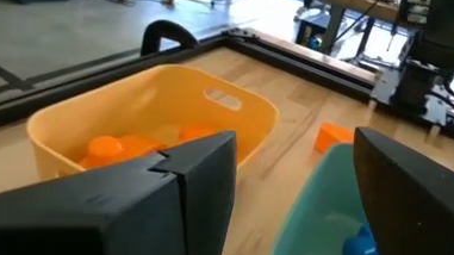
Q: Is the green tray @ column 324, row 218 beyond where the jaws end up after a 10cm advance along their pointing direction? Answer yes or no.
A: yes
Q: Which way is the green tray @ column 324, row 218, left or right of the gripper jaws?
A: right
